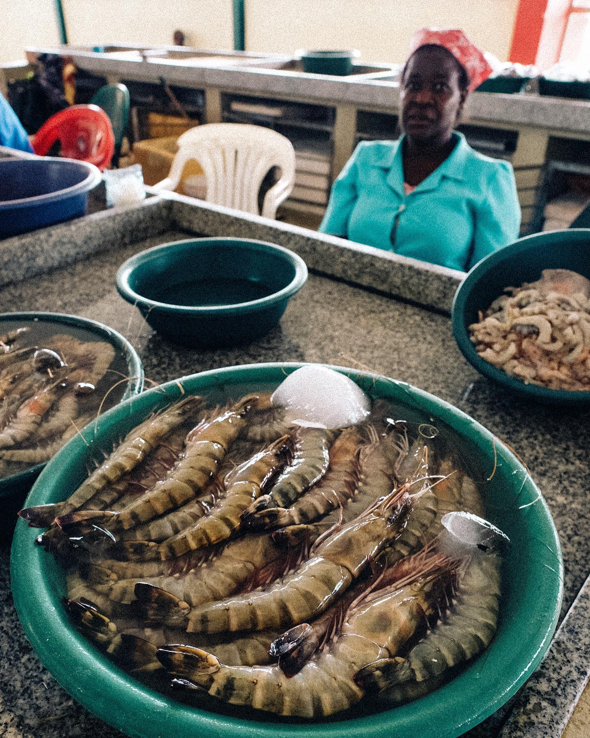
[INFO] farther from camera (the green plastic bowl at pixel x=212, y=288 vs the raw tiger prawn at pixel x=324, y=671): The green plastic bowl
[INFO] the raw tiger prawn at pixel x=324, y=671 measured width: 4.9 cm
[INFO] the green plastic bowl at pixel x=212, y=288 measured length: 26.9 cm
